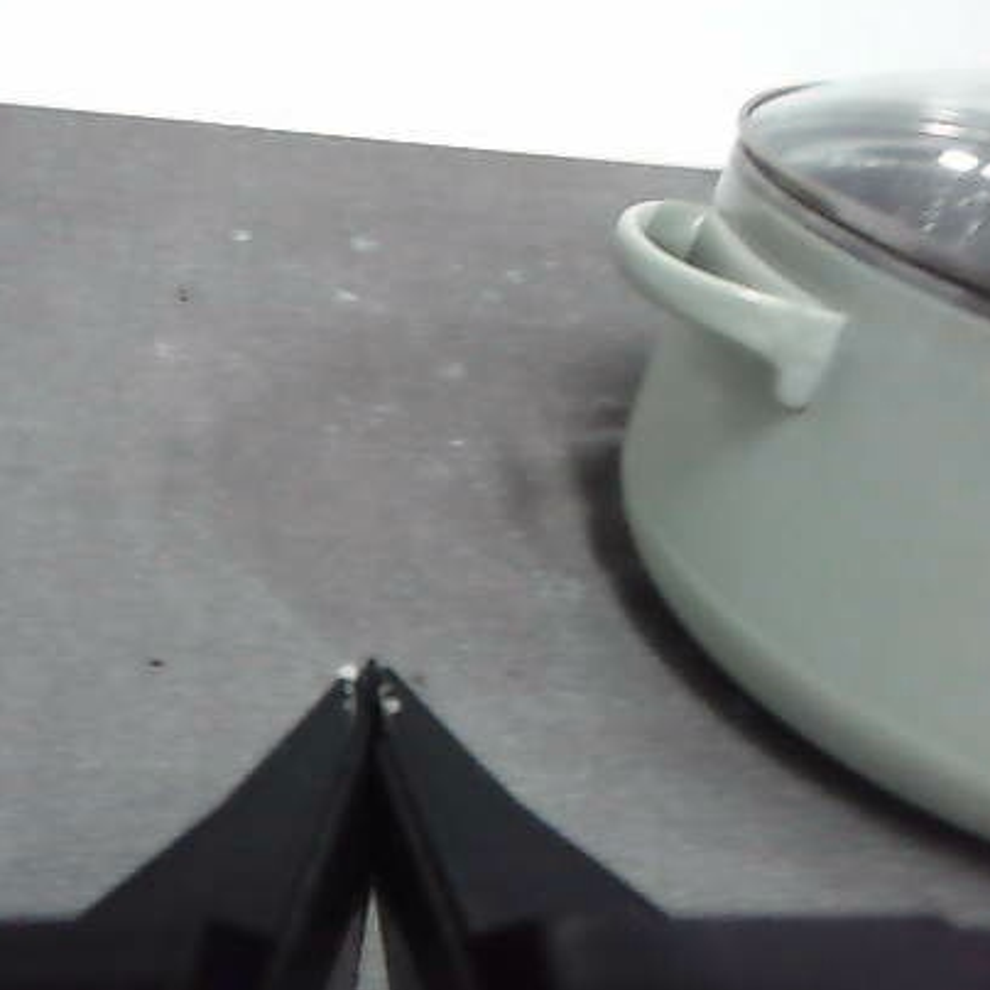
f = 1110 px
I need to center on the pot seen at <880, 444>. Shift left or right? The answer is right.
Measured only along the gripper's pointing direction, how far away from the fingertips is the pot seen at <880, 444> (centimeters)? That'd be 12.0 centimeters.
